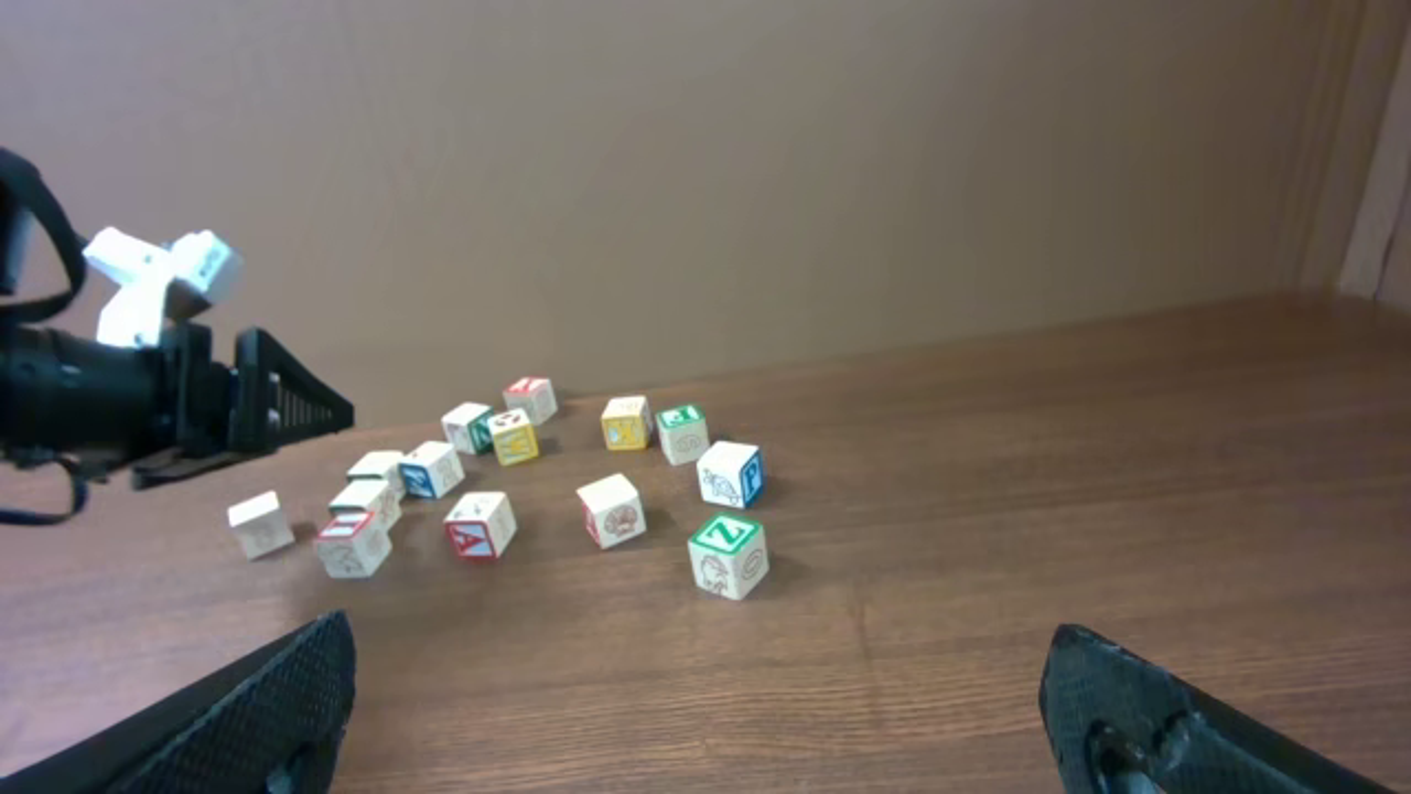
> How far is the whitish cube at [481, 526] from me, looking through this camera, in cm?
Roughly 43.1 cm
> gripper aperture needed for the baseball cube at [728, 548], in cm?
Roughly 3.9 cm
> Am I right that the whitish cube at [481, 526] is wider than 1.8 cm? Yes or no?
Yes
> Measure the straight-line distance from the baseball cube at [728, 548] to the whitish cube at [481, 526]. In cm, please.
Roughly 15.9 cm
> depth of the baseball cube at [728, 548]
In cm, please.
Roughly 36.8 cm
